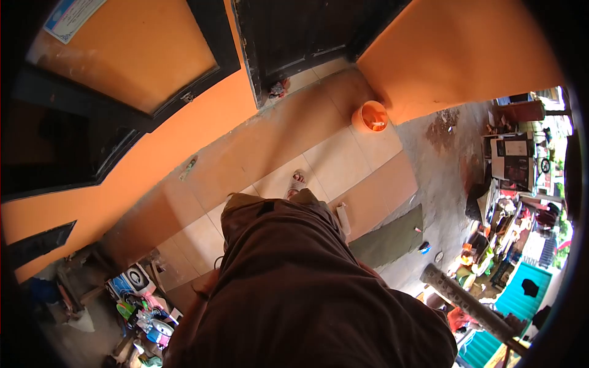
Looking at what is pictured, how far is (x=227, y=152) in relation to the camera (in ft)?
4.07

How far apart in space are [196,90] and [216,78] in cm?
7.4

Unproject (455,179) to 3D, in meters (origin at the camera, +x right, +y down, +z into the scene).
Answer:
(1.798, 0.018, 1.476)

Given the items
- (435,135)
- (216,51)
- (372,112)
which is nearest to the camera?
(216,51)

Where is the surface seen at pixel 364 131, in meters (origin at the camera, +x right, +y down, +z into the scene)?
(0.521, -0.325, 1.237)

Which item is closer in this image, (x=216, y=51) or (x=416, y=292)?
(x=216, y=51)

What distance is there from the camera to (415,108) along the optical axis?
3.400 ft

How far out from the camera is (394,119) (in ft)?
4.39

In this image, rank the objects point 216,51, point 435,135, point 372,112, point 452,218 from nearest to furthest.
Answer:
point 216,51
point 372,112
point 435,135
point 452,218

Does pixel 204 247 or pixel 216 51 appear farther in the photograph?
pixel 204 247

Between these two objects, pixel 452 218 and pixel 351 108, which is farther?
pixel 452 218

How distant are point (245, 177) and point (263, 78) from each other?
2.161ft

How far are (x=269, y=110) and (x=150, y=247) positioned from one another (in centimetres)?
144.4

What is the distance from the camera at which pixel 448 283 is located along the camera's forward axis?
1257 millimetres

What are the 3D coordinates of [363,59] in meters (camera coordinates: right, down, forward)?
(0.550, -0.890, 1.143)

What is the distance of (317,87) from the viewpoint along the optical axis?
123.3cm

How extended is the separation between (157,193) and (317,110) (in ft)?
4.42

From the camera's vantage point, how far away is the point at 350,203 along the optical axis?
4.428ft

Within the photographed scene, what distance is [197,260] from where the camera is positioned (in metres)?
1.21

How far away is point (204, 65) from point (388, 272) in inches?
79.96

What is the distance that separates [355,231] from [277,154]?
0.84m

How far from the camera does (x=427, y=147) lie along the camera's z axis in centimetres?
137.1

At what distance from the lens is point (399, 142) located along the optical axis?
53.11 inches
